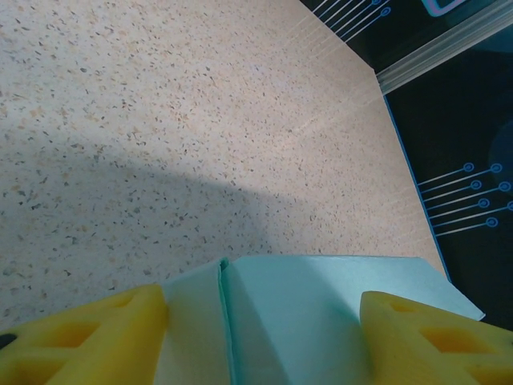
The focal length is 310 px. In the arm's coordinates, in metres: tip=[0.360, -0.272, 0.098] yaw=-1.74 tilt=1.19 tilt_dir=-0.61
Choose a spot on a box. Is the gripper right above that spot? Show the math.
Box: pixel (313, 321)
Spot straight below the gripper: (260, 306)
Offset right in the picture ≈ 0.004 m
Offset up in the picture ≈ -0.005 m
Picture right, in the arm's axes = (cos(yaw), sin(yaw)) = (cos(-1.74), sin(-1.74)) = (-0.168, -0.986)
Picture up, in the arm's axes = (-sin(yaw), cos(yaw)) = (0.986, -0.168)
Move = offset right × picture right + offset up × picture up = 0.004 × (-0.168, -0.986) + (-0.005) × (0.986, -0.168) = (-0.006, -0.003) m
New position = tip + move = (0.360, -0.272) + (-0.006, -0.003) = (0.354, -0.275) m
Length of the move = √((-0.006)² + (-0.003)²) = 0.007 m
Lined up (within 0.02 m)? 0.007 < 0.02, so yes
